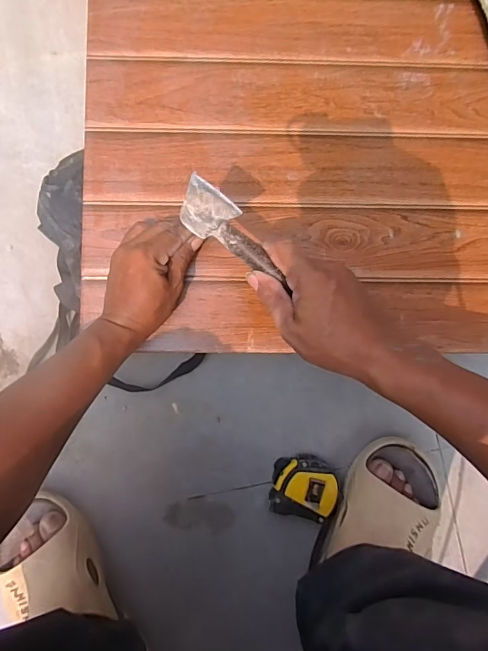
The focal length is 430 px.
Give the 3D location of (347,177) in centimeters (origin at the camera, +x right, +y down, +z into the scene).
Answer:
(11.5, -16.7, 47.6)

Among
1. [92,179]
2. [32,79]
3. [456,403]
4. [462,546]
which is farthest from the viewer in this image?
[462,546]

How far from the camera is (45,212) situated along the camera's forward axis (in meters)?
0.475

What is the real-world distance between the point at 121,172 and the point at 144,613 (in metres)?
0.514

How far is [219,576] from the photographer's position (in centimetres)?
54.4

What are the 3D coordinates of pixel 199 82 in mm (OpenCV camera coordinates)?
(-51, -274, 459)

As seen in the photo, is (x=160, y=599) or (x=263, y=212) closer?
(x=263, y=212)

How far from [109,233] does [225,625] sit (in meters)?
0.482

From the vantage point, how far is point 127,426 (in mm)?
537

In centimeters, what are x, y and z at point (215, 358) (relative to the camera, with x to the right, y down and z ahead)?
(-3.7, 4.0, 54.3)

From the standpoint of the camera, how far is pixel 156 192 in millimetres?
455

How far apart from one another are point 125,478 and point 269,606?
234 millimetres

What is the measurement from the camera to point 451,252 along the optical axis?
0.489 meters

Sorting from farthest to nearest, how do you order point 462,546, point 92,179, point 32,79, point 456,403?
point 462,546
point 32,79
point 92,179
point 456,403

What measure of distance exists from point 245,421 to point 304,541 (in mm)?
163

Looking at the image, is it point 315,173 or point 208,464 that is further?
point 208,464

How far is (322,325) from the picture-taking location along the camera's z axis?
332 millimetres

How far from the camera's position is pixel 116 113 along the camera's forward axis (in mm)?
451

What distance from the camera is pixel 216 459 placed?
1.792 ft

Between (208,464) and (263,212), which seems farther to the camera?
(208,464)

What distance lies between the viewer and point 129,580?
1.738 ft

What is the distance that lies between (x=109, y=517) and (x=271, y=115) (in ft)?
1.685

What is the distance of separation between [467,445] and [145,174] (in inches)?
15.29
